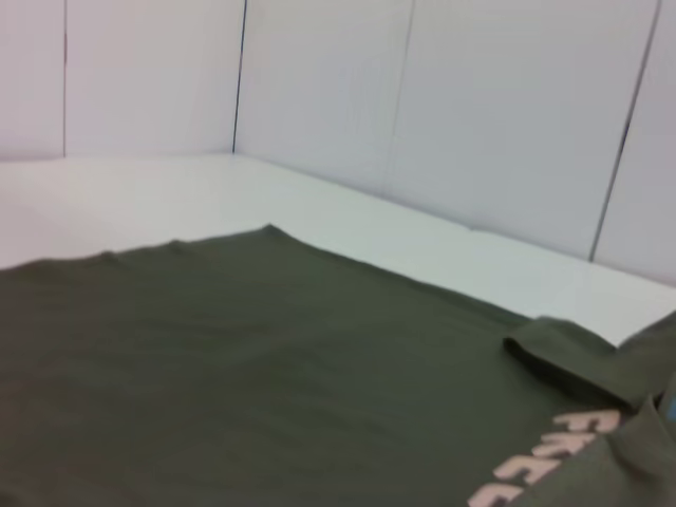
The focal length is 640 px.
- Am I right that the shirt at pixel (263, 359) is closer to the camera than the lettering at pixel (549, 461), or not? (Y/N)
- N.
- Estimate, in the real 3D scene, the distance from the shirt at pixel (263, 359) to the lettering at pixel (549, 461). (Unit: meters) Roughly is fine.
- approx 0.22 meters
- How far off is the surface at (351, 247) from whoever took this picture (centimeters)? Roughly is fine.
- I'd estimate 85 centimeters.
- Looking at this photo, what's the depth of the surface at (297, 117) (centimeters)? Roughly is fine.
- Depth: 126 centimeters.
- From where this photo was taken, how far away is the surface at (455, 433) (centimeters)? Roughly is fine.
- Estimated at 45 centimeters.
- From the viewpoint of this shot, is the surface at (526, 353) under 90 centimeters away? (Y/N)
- Y.
